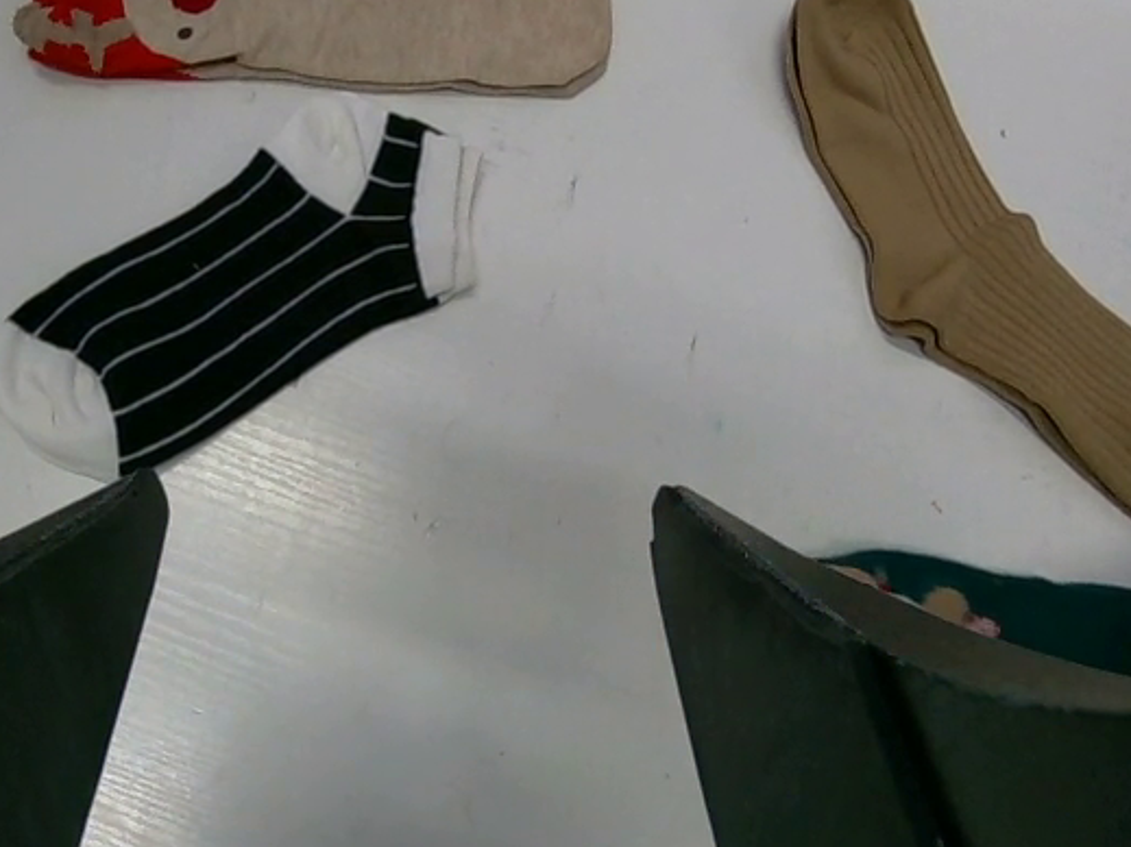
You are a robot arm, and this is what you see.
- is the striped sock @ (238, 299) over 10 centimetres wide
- no
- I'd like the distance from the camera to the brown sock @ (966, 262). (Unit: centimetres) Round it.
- From the lens, the brown sock @ (966, 262) is about 38 centimetres away.
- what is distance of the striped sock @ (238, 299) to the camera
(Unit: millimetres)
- From the viewpoint of this photo, the striped sock @ (238, 299) is 329 millimetres away.
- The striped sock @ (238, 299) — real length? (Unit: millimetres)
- At full length, the striped sock @ (238, 299) measures close to 209 millimetres.
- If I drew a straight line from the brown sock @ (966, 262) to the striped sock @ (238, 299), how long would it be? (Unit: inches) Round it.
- Taking depth into account, the brown sock @ (966, 262) and the striped sock @ (238, 299) are 13 inches apart.
